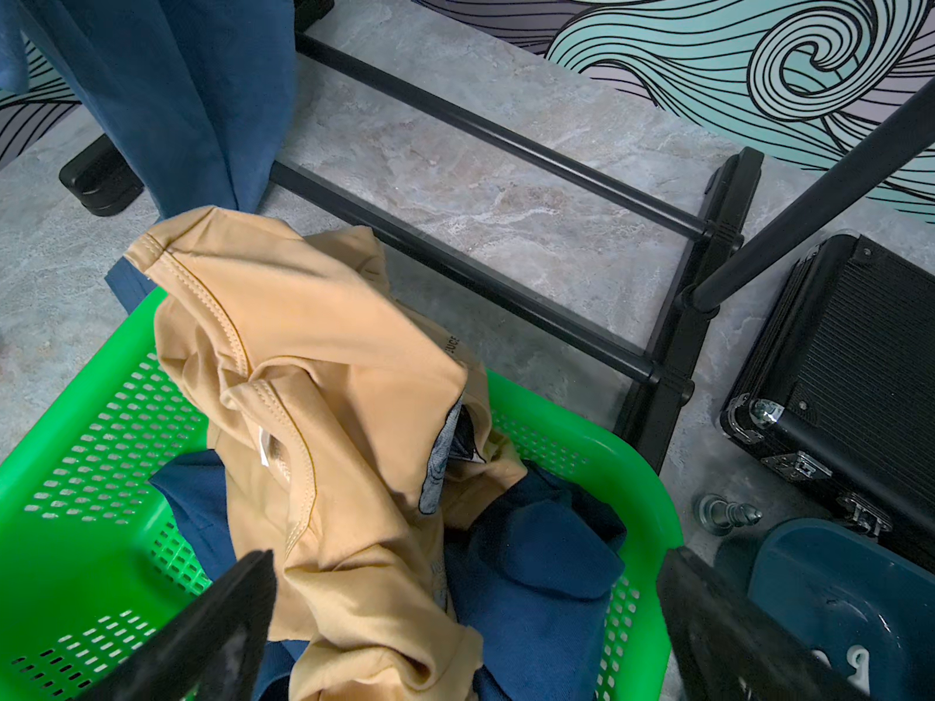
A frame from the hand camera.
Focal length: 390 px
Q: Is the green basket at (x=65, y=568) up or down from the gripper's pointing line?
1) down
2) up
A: 1
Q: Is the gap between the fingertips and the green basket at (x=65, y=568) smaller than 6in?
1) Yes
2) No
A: 2
